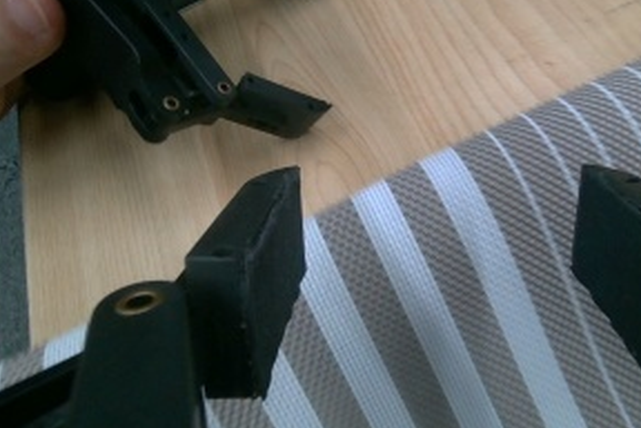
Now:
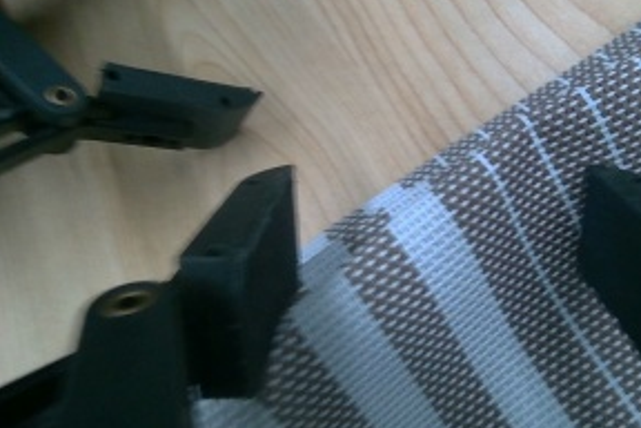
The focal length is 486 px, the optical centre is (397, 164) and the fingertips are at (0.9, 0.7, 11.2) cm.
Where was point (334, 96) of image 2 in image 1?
[379, 114]
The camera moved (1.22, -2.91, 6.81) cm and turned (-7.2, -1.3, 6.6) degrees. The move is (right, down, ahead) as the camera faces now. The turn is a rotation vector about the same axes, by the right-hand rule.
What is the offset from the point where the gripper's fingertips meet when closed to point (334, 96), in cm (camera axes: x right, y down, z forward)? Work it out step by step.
In image 1: (379, 114)
Lens distortion: small
Without the rotation = (379, 114) rotated by (7.2, 1.3, -6.6) degrees = (380, 53)
Shift in x = 380 - 334 = 46 px
Pixels from centre = 380 - 397 = -17 px
Depth = (focal length * move right - pixels from centre * move ahead) / shift = (486 * 1.22 - (-17) * 6.81) / 46 = (592.92 - (-115.77)) / 46 = 708.69 / 46 = 15.4 cm
Right of the camera = (x - centre x) * depth / focal length = (334 - 397) * 15.4 / 486 = -2.0 cm
Down from the camera = (y - centre y) * depth / focal length = (96 - 164) * 15.4 / 486 = -2.2 cm
From the fingertips = (right, down, depth) - fingertips = (-2.0, -2.2, 15.4) - (0.9, 0.7, 11.2) = (-2.9, -2.9, 4.2) cm
Between the fingers? no
